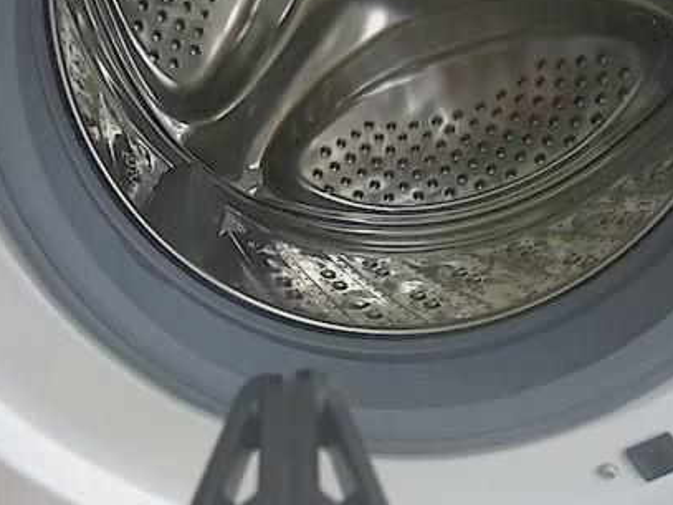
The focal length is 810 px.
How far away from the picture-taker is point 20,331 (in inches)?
14.65

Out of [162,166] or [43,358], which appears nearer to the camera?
[43,358]

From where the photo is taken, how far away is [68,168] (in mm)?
375

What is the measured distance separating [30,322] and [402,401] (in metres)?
0.18

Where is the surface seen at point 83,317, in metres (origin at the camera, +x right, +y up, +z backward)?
(-0.115, -0.029, -0.364)

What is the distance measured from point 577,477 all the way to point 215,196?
425 mm

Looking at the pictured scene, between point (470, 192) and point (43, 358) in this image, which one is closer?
point (43, 358)

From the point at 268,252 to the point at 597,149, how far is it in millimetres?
303

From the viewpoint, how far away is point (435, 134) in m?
0.73

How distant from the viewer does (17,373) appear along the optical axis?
38.4 centimetres

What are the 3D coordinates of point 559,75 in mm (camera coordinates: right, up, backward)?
(184, 146, -704)

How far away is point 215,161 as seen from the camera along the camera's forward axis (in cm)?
73.6

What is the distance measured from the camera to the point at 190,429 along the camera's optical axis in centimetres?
39.5

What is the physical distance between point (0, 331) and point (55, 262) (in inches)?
2.06

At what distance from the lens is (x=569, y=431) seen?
376 millimetres

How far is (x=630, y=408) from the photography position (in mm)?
367

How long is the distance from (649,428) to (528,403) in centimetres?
5.7

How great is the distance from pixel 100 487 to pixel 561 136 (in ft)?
1.67

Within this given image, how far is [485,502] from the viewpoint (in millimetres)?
401

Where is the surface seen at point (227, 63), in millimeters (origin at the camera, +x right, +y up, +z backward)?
(-93, 157, -702)
